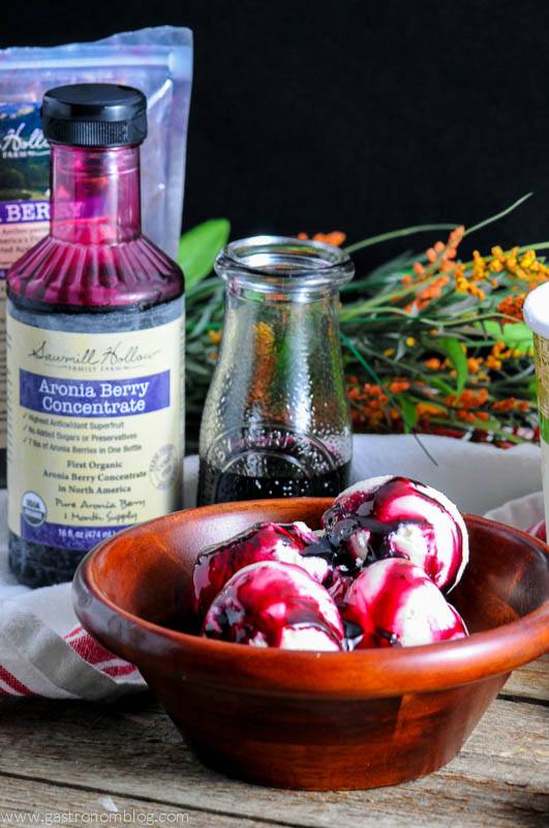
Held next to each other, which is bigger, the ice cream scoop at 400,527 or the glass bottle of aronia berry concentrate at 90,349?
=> my pick is the glass bottle of aronia berry concentrate
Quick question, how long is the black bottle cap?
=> Maybe 4 centimeters.
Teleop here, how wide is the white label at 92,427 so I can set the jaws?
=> 7 centimeters wide.
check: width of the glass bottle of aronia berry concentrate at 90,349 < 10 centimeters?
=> Yep
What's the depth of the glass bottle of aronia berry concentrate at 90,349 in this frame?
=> The camera is 76 centimeters from the glass bottle of aronia berry concentrate at 90,349.
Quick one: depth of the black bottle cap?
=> Estimated at 75 centimeters.
